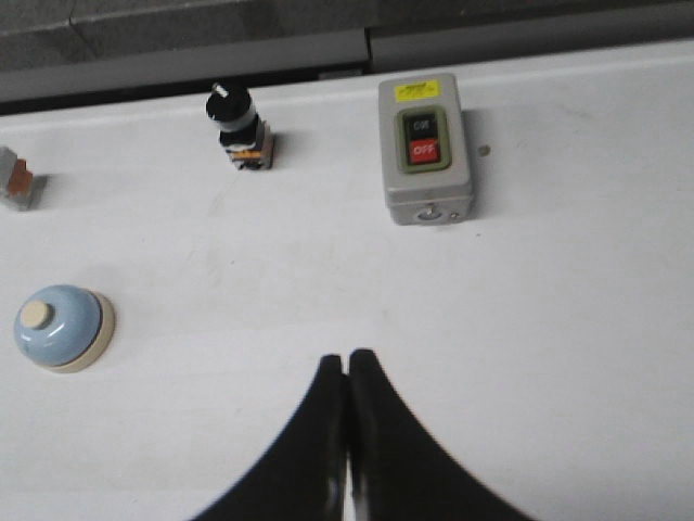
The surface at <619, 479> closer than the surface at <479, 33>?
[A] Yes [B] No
[A]
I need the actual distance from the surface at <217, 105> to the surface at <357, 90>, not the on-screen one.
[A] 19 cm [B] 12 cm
[B]
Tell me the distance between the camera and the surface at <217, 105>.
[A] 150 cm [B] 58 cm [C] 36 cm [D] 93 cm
[C]
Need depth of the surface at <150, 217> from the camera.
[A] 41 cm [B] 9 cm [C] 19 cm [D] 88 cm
[A]
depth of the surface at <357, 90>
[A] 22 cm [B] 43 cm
[B]
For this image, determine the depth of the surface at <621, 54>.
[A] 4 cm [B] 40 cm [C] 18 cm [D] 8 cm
[B]
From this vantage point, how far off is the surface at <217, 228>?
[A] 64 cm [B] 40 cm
[B]
